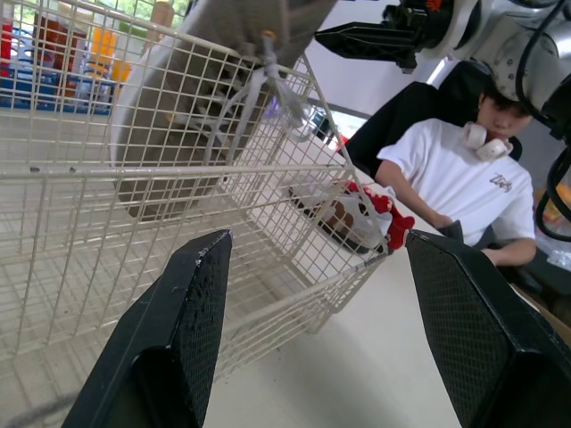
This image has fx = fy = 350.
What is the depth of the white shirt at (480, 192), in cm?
114.2
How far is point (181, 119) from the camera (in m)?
0.26
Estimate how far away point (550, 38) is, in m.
0.27
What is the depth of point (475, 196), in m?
1.14
